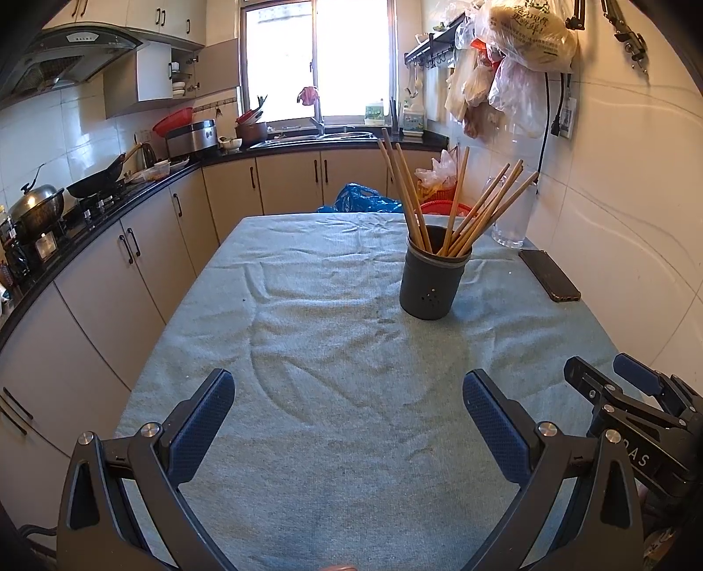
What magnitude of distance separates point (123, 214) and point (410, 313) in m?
1.074

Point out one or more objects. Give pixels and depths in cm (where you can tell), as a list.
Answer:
- black phone (549, 275): 41.5 cm
- wok (92, 185)
- dark grey holder (433, 279): 30.4 cm
- green-clothed table (334, 352): 30.5 cm

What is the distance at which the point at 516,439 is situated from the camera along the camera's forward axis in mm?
64

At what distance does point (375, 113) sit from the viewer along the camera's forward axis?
1633 mm

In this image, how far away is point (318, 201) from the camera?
4.869 feet

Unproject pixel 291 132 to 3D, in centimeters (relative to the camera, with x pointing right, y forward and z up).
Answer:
(-41.9, 166.6, 114.8)

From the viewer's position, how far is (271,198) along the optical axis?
1.459m

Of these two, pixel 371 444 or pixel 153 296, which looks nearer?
pixel 371 444

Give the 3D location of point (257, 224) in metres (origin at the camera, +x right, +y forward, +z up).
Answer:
(-0.214, 0.590, 0.160)

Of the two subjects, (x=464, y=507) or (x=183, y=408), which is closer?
(x=183, y=408)

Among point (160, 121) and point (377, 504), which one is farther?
point (160, 121)

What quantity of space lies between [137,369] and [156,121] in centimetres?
170.3

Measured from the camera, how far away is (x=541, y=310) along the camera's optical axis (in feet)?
1.155

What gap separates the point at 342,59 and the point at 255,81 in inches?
26.27

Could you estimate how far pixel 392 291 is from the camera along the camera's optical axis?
393mm

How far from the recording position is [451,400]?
0.250m

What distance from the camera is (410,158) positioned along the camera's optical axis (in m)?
1.338

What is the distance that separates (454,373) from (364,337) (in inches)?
4.56
